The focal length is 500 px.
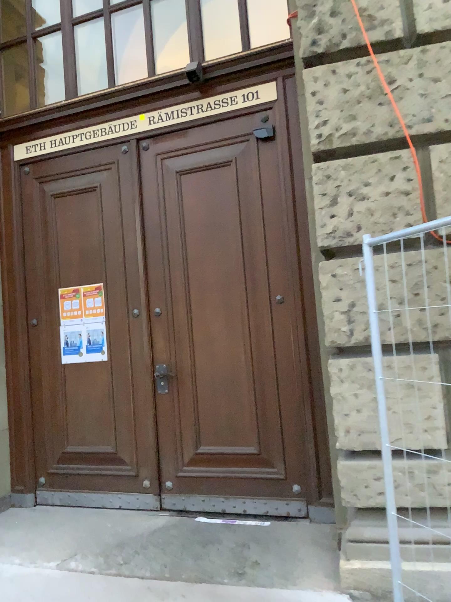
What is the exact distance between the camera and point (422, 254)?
2133 millimetres

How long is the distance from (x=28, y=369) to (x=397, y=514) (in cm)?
301

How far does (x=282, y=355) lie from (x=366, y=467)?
1.08 metres

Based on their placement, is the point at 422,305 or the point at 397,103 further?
the point at 397,103

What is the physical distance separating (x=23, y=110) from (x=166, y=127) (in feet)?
4.65

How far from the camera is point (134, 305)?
379 centimetres

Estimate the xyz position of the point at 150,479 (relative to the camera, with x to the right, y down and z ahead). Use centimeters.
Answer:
(-55, 137, 369)

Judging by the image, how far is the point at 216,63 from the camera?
140 inches

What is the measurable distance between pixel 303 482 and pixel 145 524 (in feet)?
3.60

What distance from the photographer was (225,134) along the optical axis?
3604mm

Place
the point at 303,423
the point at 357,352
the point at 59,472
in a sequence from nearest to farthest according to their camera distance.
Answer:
the point at 357,352, the point at 303,423, the point at 59,472

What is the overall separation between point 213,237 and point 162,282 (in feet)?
1.70

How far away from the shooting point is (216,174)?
11.9 ft

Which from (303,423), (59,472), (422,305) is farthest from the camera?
(59,472)

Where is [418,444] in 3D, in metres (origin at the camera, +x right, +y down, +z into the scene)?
(0.92, 0.71, 2.37)

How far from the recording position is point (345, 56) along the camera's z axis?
258 cm

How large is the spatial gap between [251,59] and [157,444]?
2.83m

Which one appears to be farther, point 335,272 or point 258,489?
point 258,489

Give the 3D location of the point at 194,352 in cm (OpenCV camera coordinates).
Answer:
(-21, 42, 361)

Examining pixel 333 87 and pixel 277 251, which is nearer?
pixel 333 87

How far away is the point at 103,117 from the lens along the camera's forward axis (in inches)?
154

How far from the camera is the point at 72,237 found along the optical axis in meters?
4.01

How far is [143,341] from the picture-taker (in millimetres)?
3748
